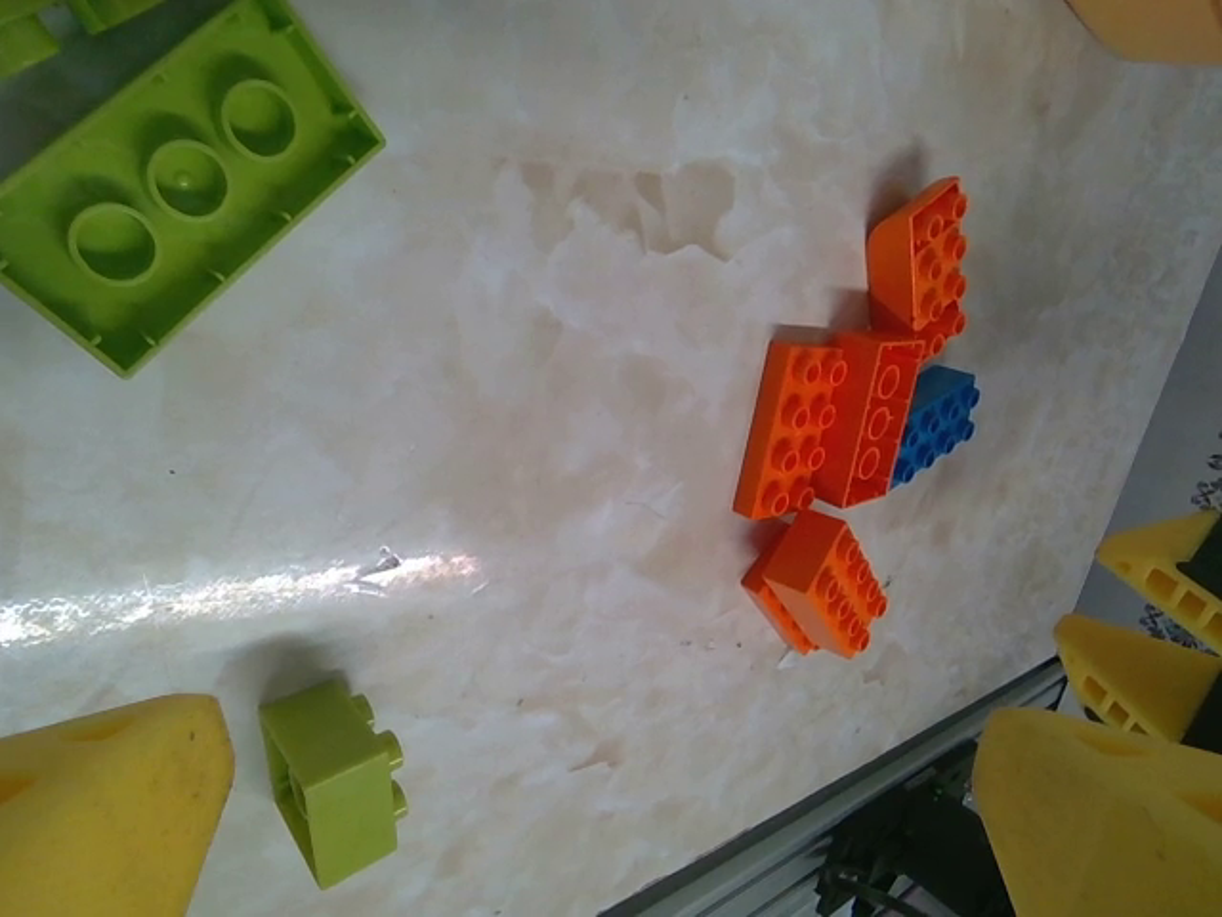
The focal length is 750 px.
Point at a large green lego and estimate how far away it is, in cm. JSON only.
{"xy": [159, 199], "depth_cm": 12.2}
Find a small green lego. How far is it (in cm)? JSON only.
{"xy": [340, 803], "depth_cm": 16.4}
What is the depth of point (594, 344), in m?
0.21
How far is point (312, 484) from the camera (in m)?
0.17
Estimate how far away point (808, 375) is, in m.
0.26
